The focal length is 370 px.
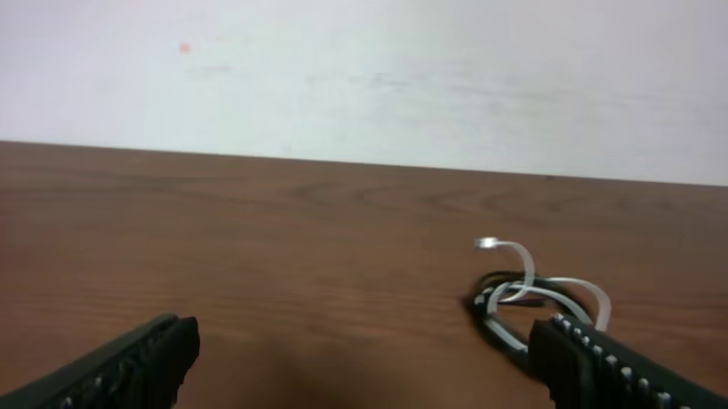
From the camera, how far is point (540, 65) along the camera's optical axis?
56.4 cm

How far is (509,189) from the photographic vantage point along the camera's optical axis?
62.4cm

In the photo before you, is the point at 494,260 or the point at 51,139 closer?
the point at 494,260

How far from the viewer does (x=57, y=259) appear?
39.7 centimetres

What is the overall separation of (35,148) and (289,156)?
390 millimetres

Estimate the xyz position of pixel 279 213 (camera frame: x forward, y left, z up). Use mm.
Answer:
(502, 119, -11)

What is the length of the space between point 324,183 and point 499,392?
14.52 inches

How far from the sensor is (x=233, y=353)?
33.1cm

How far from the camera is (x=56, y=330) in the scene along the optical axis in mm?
331

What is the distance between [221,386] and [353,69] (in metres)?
0.441

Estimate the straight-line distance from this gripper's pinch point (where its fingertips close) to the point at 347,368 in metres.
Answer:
0.262

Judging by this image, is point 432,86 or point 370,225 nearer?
point 370,225

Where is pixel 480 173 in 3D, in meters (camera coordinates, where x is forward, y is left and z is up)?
(0.659, -0.203, 0.057)

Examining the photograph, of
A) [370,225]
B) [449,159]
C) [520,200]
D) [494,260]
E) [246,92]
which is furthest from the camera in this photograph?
[449,159]

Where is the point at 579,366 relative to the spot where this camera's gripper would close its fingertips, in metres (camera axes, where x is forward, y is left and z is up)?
(-0.014, -0.048, -0.002)

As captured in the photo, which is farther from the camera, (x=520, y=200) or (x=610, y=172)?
(x=610, y=172)

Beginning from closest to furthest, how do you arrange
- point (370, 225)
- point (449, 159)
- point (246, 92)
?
point (370, 225) < point (246, 92) < point (449, 159)

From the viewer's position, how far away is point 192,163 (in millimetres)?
585

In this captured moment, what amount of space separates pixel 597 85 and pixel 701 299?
339mm

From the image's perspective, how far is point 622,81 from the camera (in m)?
0.585

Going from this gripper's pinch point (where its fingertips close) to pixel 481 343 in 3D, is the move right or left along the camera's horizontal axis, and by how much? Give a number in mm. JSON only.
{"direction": "right", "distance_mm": 116}

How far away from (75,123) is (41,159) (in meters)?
0.072

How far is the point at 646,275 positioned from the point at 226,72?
642mm

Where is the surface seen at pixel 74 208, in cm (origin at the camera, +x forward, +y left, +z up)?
(46.7, 37.3, -0.4)

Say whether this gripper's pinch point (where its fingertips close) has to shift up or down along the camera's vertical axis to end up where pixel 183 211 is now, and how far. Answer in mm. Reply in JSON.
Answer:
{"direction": "up", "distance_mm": 25}

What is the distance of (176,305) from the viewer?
0.366 meters

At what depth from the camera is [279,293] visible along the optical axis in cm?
39.1
